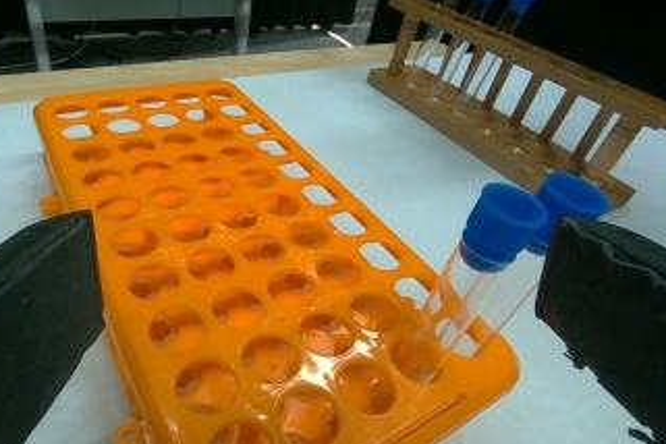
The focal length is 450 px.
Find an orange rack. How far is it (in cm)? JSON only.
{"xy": [264, 285], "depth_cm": 16.8}
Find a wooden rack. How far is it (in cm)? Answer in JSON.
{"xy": [519, 150], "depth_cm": 36.5}
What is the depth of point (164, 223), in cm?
18.6
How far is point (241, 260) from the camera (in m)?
0.18
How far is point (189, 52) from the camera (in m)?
2.07
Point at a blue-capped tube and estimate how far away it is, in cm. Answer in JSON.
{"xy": [507, 216], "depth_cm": 10.6}
